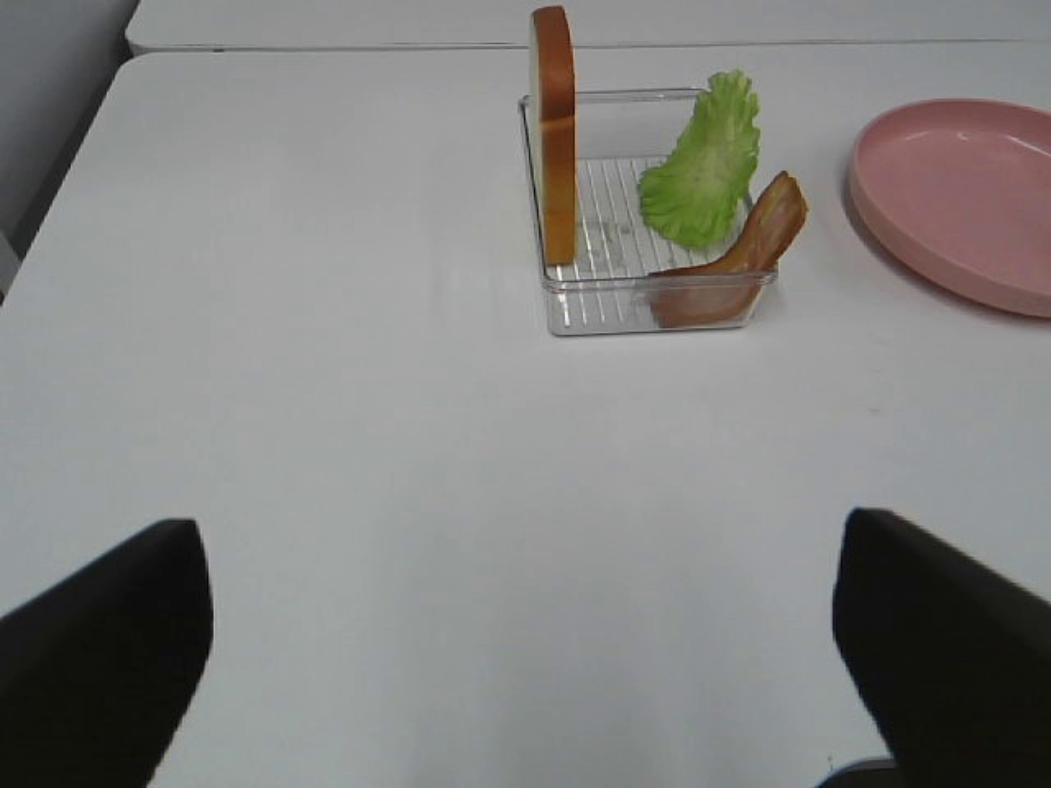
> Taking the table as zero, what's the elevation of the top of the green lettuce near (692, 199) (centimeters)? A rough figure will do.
8 centimetres
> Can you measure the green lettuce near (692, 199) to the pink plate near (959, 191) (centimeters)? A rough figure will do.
20 centimetres
